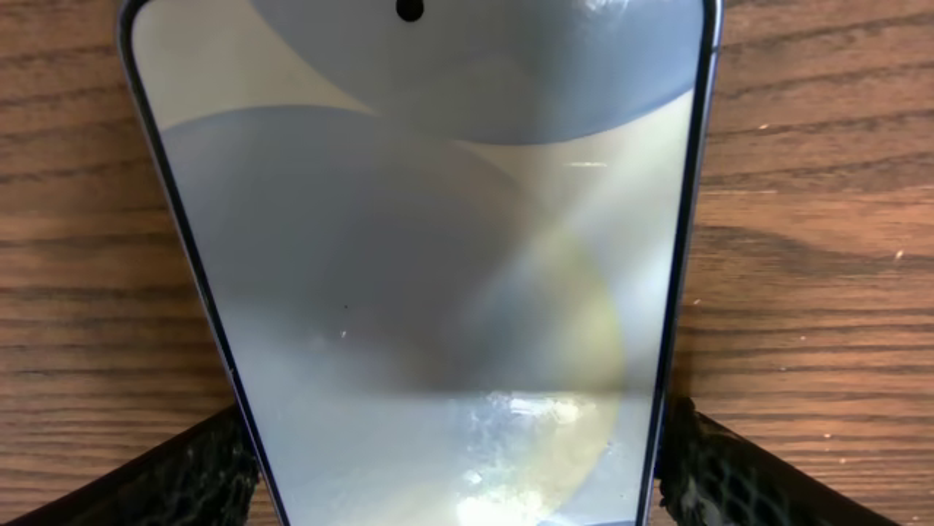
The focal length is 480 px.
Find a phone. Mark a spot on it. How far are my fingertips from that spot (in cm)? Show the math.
Where the fingertips would meet: at (463, 431), depth: about 9.5 cm
Phone: at (437, 263), depth: about 7.4 cm
Ahead = object depth - fingertip depth = 7.4 - 9.5 = -2.1 cm
Right of the fingertips: about -0.4 cm
Down from the fingertips: about -3.4 cm
Straight-line distance = sqrt(ahead^2 + right^2 + down^2) = sqrt((-2.1)^2 + (-0.4)^2 + (-3.4)^2) = 4.0 cm
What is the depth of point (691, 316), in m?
0.086
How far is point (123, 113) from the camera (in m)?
0.070
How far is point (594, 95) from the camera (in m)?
0.063
